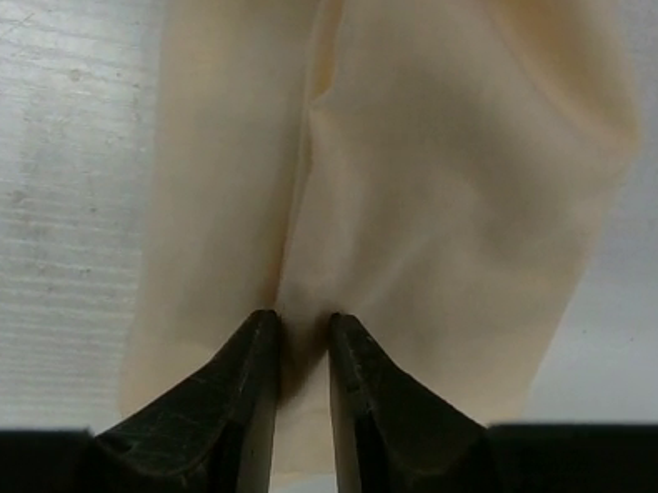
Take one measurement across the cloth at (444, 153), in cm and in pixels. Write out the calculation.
True size ≈ 11.0 cm
Edge pixels: (158, 120), (622, 175)
Size in pixels = sqrt((622 - 158)^2 + (175 - 120)^2) = 467 px
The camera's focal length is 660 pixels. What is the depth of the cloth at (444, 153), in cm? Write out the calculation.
Distance = focal length * true size / size in pixels = 660 * 11.0 / 467 = 15.5 cm
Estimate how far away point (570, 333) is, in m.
0.191
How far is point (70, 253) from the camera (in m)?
0.162
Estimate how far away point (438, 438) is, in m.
0.078
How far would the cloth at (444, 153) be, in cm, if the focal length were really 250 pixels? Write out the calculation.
Distance = focal length * true size / size in pixels = 250 * 11.0 / 467 = 5.9 cm
